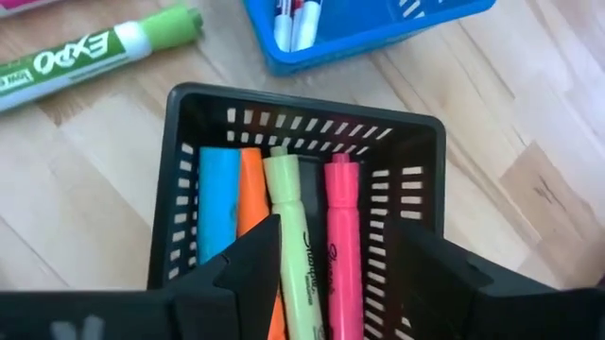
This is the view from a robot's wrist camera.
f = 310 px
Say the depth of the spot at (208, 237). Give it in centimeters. I'd say 12.6 centimeters.
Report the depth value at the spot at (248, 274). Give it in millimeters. The depth is 66 millimeters.
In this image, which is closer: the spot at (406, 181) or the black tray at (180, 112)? the black tray at (180, 112)
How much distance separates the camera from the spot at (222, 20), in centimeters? Estimated at 17.1 centimeters.
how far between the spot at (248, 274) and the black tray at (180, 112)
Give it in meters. Roughly 0.071 meters in a straight line.
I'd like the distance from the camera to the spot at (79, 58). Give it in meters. 0.139 meters or so.
